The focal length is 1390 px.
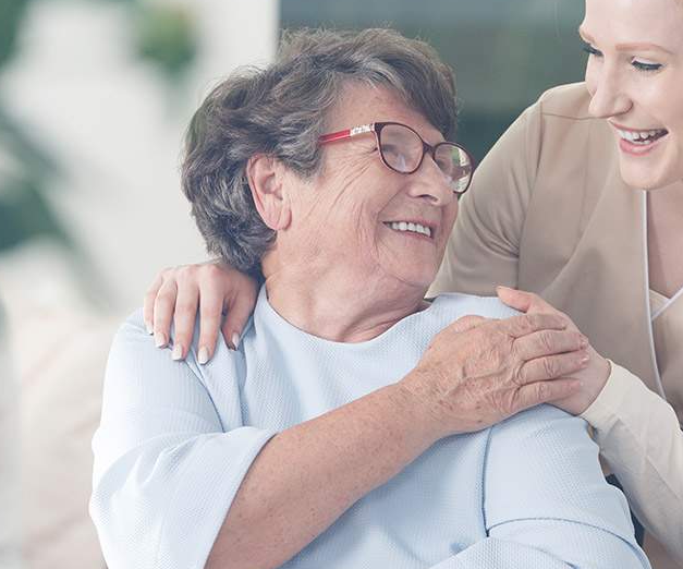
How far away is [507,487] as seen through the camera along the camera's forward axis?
1597 millimetres

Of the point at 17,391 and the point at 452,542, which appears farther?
the point at 17,391

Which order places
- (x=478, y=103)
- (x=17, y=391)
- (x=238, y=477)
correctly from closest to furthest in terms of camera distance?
1. (x=238, y=477)
2. (x=17, y=391)
3. (x=478, y=103)

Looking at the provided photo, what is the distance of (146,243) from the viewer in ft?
14.8

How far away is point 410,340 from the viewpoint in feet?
5.66

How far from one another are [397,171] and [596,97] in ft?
0.91

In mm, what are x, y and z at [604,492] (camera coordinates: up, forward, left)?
(-237, 1573, -300)

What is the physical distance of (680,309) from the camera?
190 cm

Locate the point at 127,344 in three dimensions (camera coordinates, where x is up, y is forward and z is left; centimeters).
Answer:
(-7, 172, 26)

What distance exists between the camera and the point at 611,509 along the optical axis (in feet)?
5.12

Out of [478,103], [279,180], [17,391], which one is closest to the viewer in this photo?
[279,180]

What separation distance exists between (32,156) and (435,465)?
3081 mm

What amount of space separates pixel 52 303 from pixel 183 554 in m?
3.03

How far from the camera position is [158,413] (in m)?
1.63

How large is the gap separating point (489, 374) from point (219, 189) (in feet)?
1.55

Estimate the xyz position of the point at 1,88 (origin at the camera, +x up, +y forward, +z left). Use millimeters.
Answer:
(623, 4503, 1083)

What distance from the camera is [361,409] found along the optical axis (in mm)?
1550

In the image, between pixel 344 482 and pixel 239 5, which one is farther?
pixel 239 5

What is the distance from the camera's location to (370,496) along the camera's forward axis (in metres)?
1.62

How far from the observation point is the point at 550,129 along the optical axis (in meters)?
2.02

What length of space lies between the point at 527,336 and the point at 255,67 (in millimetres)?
527

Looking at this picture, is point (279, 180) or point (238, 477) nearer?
point (238, 477)

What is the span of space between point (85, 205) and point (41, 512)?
1.63 m
